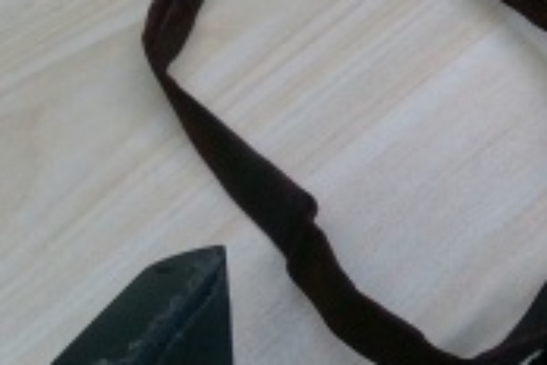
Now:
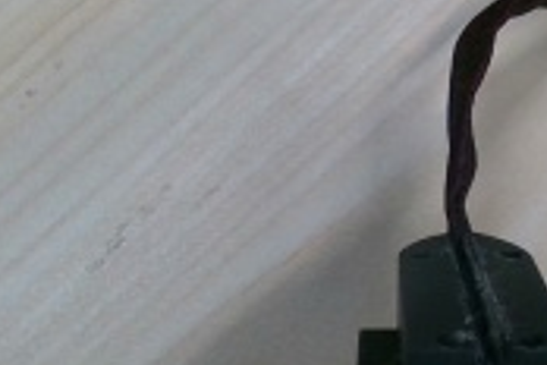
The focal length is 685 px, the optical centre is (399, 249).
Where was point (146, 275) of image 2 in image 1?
[1, 50]
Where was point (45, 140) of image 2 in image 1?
out of view
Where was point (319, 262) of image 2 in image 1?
[119, 44]
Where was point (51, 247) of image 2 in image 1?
out of view
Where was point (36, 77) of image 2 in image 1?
out of view
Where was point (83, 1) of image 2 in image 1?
out of view
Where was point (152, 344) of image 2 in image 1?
out of view
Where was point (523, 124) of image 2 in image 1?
out of view
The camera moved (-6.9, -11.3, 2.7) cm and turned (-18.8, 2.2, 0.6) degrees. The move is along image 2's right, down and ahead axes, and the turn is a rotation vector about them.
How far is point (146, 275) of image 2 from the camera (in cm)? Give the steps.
Same point in image 1: (1, 50)
Lens distortion: small
Corrected for the turn = (1, 50) rotated by (18.8, -2.2, -0.6) degrees = (-113, -235)
Parallax in y = -235 - 275 = -510 px
Pixels from centre = -235 - 249 = -484 px
Depth = (focal length × move down - pixels from centre × move ahead) / parallax = (685 × (-11.3) - (-484) × 2.7) / (-510) = (-7740.5 - (-1306.8)) / (-510) = -6433.7 / (-510) = 12.6 cm
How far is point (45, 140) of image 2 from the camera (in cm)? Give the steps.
Same point in image 1: out of view, so can't triangulate
Depth by eye ≈ 12.7 cm
